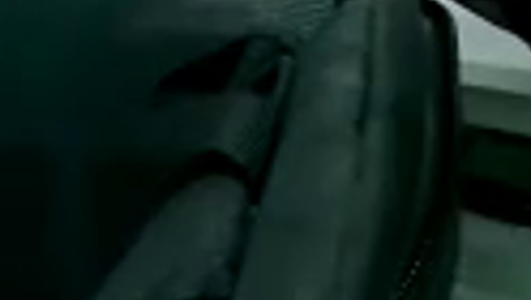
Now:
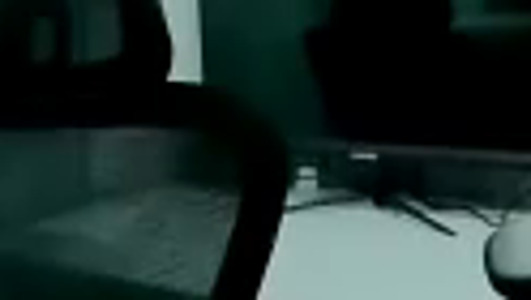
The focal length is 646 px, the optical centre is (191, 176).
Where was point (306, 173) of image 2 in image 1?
out of view
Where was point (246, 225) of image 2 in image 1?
out of view
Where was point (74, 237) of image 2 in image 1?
out of view
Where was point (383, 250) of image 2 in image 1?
out of view
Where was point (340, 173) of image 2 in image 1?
out of view
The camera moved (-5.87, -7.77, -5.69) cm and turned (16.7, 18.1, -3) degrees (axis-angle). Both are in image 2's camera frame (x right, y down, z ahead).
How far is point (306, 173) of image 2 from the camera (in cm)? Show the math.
In image 1: out of view, so can't triangulate
Depth by eye ≈ 127.7 cm
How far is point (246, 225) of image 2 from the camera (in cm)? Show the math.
In image 1: out of view, so can't triangulate
Depth by eye ≈ 49.8 cm
